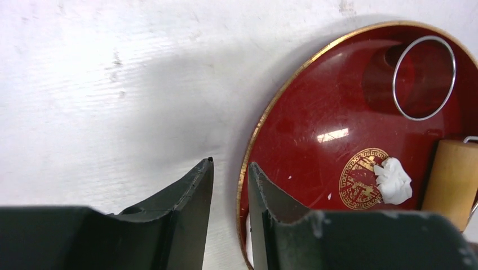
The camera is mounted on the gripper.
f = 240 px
What distance is the wooden rolling pin at (x=450, y=193) from the robot's fingertips? In cm, please. Just the number. -> 25.6
